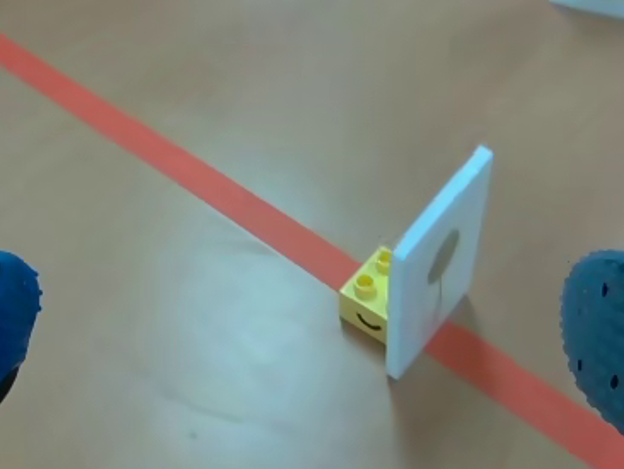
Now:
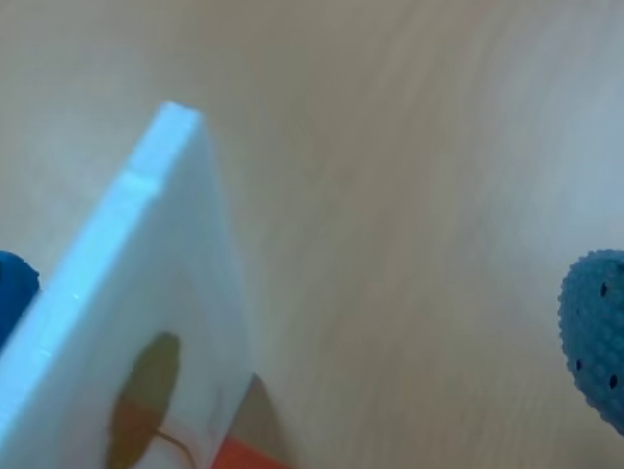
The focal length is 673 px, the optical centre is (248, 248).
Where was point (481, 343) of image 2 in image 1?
hidden
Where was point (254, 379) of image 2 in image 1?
[464, 296]
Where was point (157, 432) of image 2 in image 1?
[440, 277]
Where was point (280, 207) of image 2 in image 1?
[490, 217]
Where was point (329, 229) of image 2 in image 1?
[516, 234]
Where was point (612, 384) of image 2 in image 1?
on the gripper
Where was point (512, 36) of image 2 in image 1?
out of view
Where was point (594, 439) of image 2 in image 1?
out of view
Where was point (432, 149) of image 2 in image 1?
[585, 203]
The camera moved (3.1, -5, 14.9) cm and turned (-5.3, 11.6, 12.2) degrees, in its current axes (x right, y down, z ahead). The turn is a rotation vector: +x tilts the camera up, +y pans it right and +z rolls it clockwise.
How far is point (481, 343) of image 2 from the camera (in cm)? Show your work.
Same point in image 1: hidden, so can't triangulate
Estimated depth: about 15.2 cm
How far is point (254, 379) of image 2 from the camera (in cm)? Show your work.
Same point in image 1: (464, 296)
Lens distortion: small
Without the rotation = (464, 296) rotated by (5.3, -11.6, -12.2) degrees = (320, 203)
Shift in y = 203 - 379 = -176 px
Pixels from centre = 203 - 248 = -45 px
Depth = (focal length * move down - pixels from centre * move ahead) / shift = (673 * (-5) - (-45) * 14.9) / (-176) = (-3365 - (-670.5)) / (-176) = -2694.5 / (-176) = 15.3 cm
